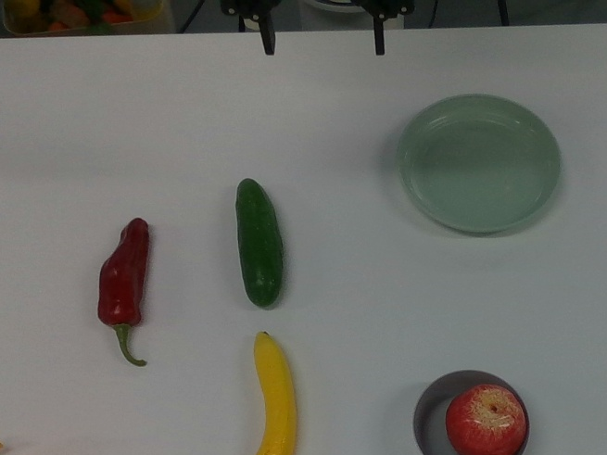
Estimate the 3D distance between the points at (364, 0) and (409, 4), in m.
0.035
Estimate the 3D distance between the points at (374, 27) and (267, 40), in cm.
9.0
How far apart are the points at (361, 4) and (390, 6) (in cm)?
2.6
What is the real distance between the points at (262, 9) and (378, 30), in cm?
9.3
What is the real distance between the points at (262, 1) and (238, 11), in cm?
3.1
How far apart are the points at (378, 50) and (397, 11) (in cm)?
4.5
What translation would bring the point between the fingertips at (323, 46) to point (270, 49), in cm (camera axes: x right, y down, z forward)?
-4.4, 0.6, -1.0
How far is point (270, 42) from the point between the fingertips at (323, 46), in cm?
4.5
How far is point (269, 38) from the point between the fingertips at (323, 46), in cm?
4.6
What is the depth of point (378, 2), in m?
0.647
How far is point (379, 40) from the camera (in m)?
0.679
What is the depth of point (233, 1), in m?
0.643
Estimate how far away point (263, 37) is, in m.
0.677
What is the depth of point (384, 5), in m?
0.652
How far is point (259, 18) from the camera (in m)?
0.658
